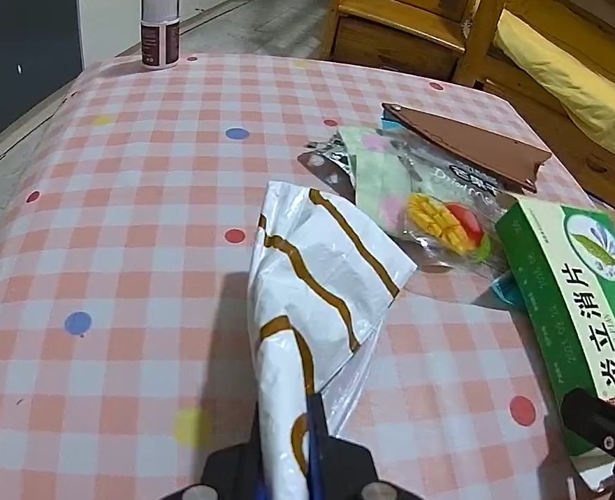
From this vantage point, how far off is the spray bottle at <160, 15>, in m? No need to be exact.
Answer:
0.31 m
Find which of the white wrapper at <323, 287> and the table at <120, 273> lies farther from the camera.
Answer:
the table
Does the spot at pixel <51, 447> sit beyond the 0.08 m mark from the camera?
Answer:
yep
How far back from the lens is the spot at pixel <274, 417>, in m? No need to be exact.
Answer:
0.09 m
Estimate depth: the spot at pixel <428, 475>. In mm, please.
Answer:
142 mm
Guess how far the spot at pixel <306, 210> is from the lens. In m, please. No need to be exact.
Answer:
0.15 m
